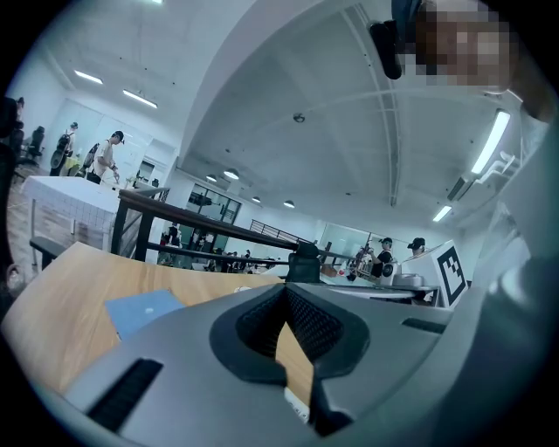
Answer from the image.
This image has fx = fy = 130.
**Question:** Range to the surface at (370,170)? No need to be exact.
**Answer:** About 126 in

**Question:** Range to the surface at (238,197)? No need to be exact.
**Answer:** About 279 in

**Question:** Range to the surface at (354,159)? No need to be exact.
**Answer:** About 121 in

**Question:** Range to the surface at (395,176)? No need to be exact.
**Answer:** About 114 in

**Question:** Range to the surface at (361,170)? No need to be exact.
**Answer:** About 133 in

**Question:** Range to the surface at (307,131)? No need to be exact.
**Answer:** About 107 in

